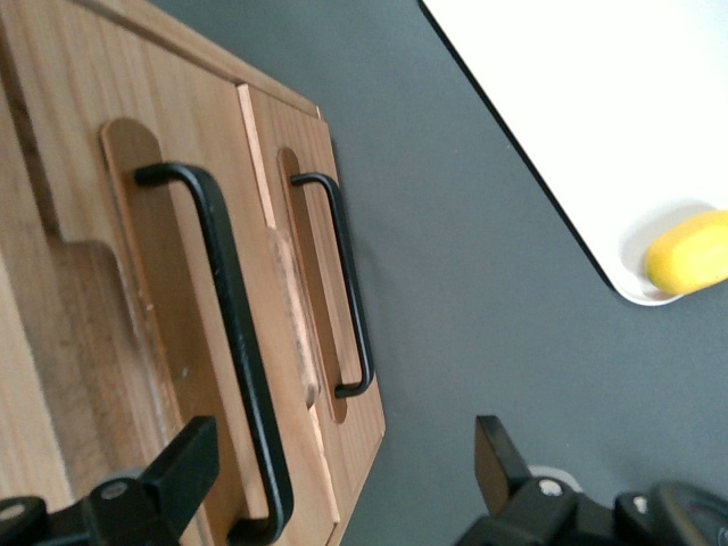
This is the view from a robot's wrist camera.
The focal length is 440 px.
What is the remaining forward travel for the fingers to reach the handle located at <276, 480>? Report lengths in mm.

25 millimeters

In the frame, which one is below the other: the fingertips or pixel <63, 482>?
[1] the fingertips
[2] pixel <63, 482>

2

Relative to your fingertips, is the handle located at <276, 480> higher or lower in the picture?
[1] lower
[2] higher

1

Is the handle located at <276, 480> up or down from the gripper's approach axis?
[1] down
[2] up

1

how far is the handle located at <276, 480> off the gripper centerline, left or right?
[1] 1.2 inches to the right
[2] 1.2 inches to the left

2

